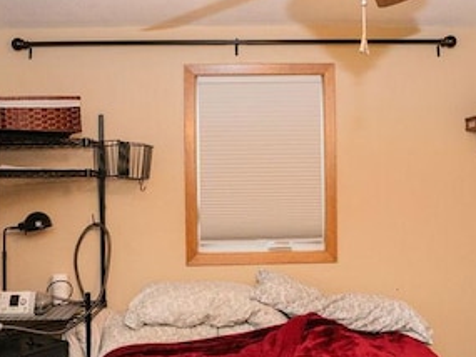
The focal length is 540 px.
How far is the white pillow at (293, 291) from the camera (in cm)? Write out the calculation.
Edges: (255, 278), (322, 307)
Physical size ~ 37.1 cm
Size in the image = sqrt((322 - 255)**2 + (307 - 278)**2) = 73 px
Distance from the camera = focal length * physical size / size in the image = 540 * 37.1 / 73 = 274.4 cm
